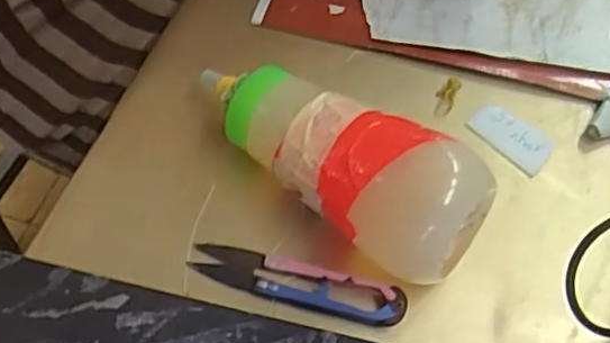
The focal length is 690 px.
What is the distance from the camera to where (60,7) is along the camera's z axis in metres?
0.487

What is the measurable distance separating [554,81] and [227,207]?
20.7 cm

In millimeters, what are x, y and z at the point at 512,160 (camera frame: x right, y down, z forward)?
(113, -6, 367)

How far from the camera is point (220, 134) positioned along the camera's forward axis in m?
0.361

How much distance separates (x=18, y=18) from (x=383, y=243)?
0.323 metres

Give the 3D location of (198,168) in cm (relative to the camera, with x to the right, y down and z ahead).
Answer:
(-5.4, -0.2, 35.4)

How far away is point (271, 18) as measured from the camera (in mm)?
413

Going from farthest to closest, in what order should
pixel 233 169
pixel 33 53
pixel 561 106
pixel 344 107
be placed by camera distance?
pixel 33 53 > pixel 561 106 > pixel 233 169 > pixel 344 107

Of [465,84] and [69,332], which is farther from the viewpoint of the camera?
[465,84]

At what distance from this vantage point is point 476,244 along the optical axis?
1.114 feet

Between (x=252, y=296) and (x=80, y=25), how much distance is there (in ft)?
0.886

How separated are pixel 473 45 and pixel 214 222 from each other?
189mm

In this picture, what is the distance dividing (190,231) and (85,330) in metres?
0.069

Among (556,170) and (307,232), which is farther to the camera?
(556,170)

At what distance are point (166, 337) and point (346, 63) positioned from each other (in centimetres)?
19.3

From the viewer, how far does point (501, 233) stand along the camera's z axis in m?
0.345

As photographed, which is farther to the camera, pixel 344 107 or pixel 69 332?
pixel 344 107

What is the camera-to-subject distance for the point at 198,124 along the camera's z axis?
368mm

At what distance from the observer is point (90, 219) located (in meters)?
0.338

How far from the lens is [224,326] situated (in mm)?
286

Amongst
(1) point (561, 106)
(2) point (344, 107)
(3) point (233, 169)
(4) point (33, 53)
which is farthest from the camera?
(4) point (33, 53)

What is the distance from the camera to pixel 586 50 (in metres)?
0.419

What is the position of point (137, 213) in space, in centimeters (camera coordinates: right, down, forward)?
(-8.1, 2.0, 34.1)
